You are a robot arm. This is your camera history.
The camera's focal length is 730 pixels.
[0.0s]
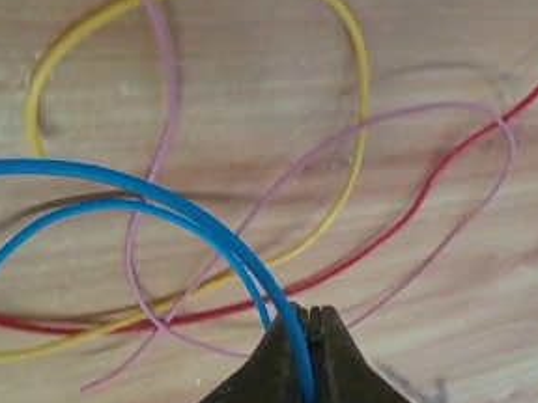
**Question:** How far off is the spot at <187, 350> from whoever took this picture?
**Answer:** 19.7 centimetres.

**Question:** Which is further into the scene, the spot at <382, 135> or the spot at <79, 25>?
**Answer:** The spot at <382, 135>.

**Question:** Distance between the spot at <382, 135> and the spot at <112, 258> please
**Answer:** 6.5 centimetres.

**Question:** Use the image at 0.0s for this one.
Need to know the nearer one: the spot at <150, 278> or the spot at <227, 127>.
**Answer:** The spot at <227, 127>.

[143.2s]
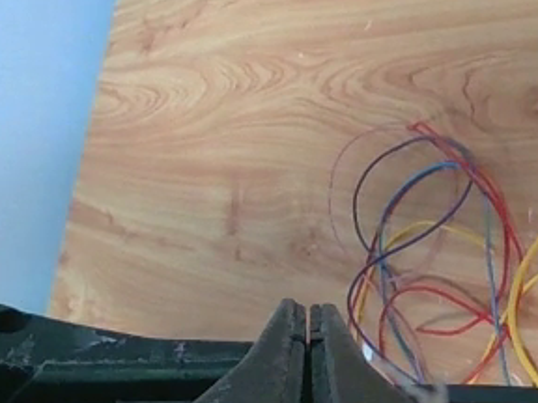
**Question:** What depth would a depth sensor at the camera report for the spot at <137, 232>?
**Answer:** 63.3 centimetres.

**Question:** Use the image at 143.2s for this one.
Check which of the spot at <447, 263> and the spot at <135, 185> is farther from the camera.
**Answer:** The spot at <135, 185>.

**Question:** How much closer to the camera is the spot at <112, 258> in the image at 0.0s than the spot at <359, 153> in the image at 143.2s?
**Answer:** 25.8 centimetres.

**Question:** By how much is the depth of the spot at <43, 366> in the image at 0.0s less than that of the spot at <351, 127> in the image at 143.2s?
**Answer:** 24.9 centimetres.

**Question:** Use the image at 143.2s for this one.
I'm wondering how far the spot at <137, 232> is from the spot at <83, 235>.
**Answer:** 12.1 centimetres.

